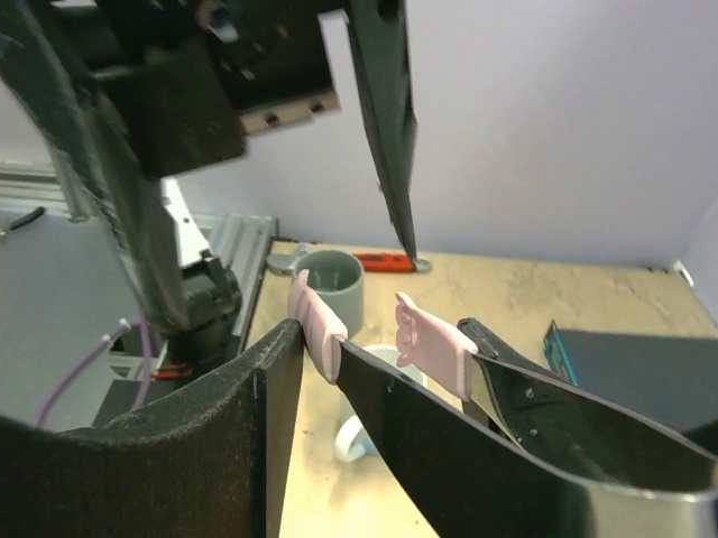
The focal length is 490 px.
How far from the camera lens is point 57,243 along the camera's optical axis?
0.750 meters

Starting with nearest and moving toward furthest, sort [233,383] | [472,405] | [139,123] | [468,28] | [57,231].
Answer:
1. [233,383]
2. [472,405]
3. [139,123]
4. [468,28]
5. [57,231]

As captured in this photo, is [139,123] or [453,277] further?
[453,277]

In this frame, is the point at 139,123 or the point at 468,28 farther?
the point at 468,28

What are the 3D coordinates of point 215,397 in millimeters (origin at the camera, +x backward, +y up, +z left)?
(-87, -23, 25)

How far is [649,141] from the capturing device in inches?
28.55

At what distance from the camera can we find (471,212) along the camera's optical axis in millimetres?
814

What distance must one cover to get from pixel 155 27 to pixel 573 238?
2.656 ft

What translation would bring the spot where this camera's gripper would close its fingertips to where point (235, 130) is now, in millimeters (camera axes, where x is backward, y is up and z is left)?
(-53, 74, 57)

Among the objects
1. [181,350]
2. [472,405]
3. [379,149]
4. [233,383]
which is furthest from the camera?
[181,350]

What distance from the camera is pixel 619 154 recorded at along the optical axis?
29.18 inches

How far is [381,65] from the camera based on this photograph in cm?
15.5

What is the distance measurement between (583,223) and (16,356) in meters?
0.846

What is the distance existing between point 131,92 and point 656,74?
0.729m

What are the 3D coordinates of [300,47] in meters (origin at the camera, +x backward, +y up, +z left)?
(-0.188, 0.085, 0.022)

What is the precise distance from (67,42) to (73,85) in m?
0.013

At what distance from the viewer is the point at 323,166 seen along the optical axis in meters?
0.771

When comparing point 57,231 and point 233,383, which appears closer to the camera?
point 233,383

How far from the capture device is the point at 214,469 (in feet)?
0.227

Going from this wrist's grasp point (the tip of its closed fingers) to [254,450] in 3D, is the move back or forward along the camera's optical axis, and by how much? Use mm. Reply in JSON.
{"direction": "back", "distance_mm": 61}

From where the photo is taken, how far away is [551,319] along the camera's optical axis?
0.706 meters

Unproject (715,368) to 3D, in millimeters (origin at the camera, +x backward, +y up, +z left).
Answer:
(-595, -128, -459)

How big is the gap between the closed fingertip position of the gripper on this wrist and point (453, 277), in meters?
0.633

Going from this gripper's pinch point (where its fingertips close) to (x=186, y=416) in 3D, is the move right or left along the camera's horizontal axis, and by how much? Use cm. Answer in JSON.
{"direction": "left", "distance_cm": 3.3}

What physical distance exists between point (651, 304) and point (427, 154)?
430 millimetres

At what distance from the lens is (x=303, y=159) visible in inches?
30.11

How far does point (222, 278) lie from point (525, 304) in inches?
17.72
